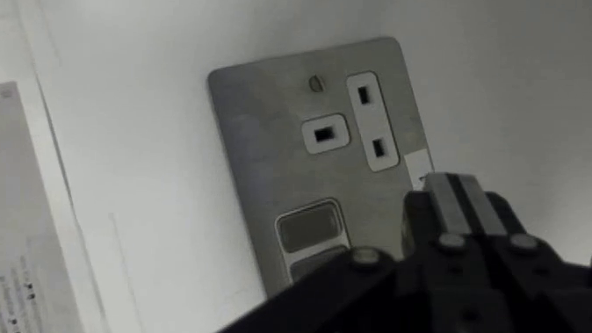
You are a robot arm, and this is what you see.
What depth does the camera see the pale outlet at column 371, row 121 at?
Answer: 24.2 centimetres.
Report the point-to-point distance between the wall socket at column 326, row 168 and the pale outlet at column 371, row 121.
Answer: 2.9 centimetres.
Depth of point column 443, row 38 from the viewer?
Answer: 26.1 centimetres.
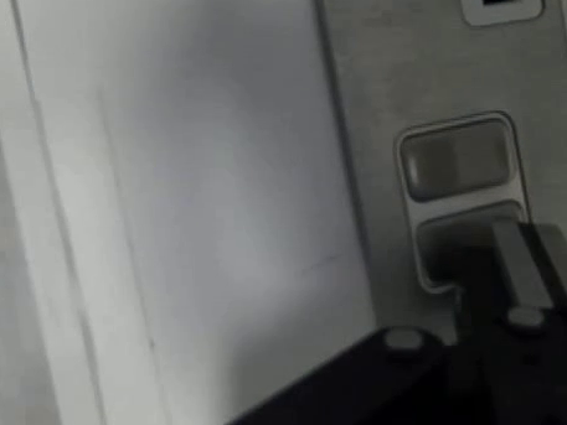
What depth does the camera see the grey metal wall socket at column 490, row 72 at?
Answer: 17.1 centimetres.
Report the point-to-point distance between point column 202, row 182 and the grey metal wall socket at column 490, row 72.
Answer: 6.4 centimetres.
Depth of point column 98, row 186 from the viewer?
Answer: 14.7 centimetres.
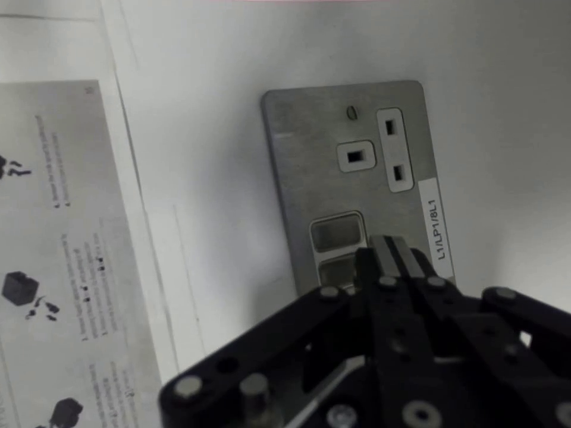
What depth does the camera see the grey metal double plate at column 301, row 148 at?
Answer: 17.6 centimetres.
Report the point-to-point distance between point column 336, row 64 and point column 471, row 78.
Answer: 8.2 centimetres.
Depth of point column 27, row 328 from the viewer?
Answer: 13.7 centimetres.
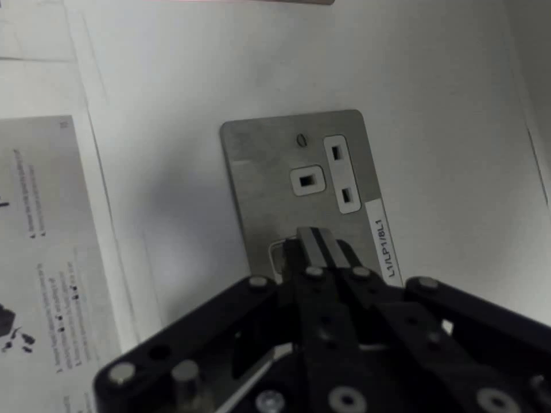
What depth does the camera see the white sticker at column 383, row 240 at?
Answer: 21.3 centimetres.
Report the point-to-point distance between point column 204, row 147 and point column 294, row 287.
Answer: 7.9 centimetres.
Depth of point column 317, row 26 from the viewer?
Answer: 21.1 centimetres.
